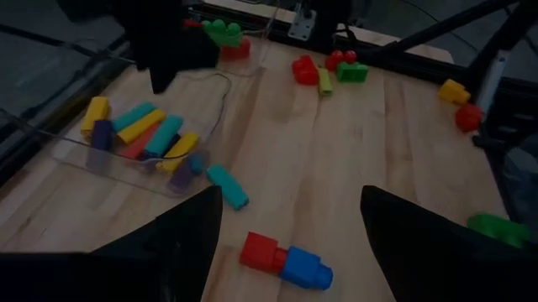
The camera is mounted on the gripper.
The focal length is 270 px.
To shift a zoomed-in viewing window from the chunky yellow block seen at [97, 111] over to the red block seen at [264, 256], would the window move left or right?
right

Horizontally in the camera view, the space between the red block seen at [264, 256] and the chunky yellow block seen at [97, 111] lies on which side of the chunky yellow block seen at [97, 111], right or left?
right

